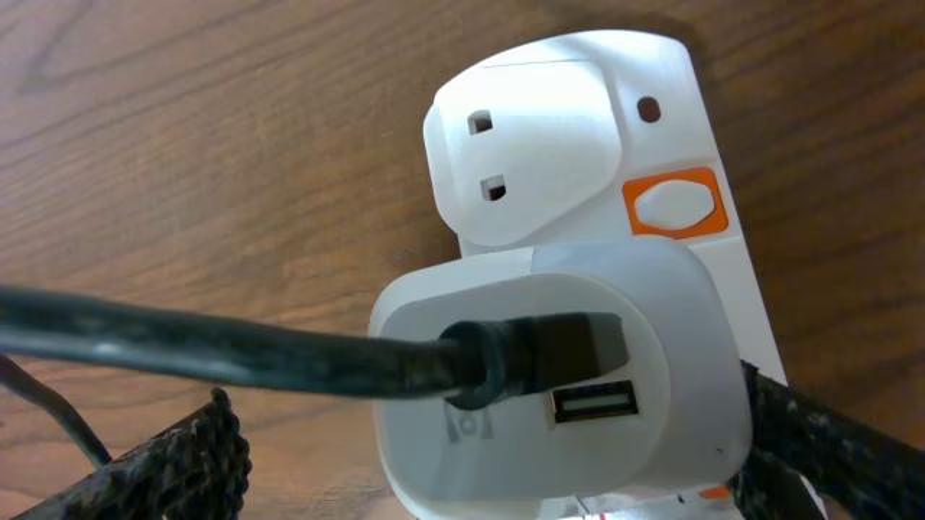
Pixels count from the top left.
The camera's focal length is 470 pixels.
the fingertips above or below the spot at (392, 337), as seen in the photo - below
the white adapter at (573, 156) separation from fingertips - 6.6 cm
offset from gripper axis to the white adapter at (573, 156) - 2.7 cm to the right; 4.7 cm up
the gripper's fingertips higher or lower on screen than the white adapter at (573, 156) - lower
